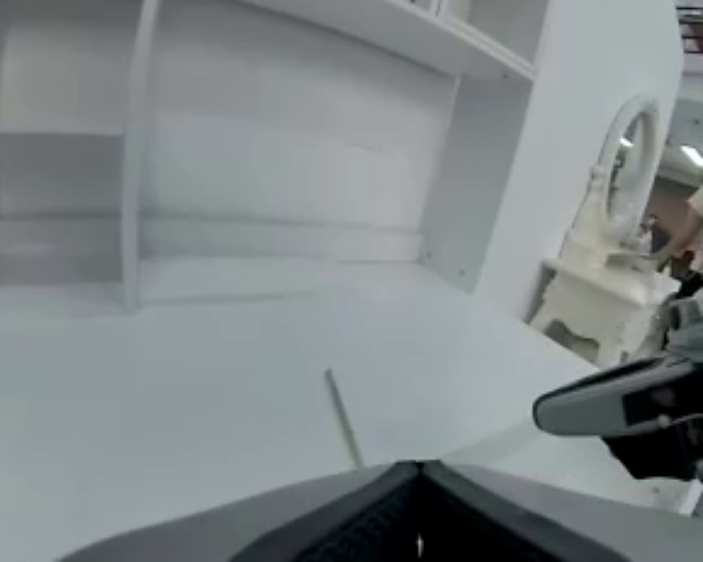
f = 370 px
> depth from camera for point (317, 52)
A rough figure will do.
Looks like 27 in.
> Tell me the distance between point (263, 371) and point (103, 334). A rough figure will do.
It's about 9 in.
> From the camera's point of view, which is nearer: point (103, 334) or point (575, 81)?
Point (103, 334) is the nearer one.
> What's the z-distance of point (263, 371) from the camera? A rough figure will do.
Approximately 18 in.
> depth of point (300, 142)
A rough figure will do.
Around 30 in.
